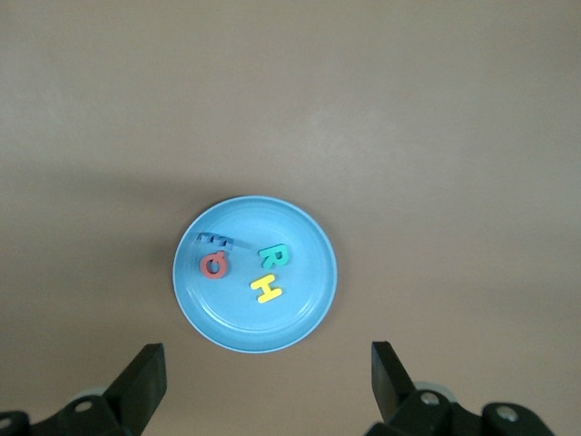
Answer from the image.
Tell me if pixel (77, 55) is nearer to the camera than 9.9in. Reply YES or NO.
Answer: NO
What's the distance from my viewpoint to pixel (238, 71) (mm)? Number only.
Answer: 414
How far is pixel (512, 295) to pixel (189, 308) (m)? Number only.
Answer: 0.427
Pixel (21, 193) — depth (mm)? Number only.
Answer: 421
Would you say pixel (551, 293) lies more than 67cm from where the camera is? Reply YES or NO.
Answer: NO
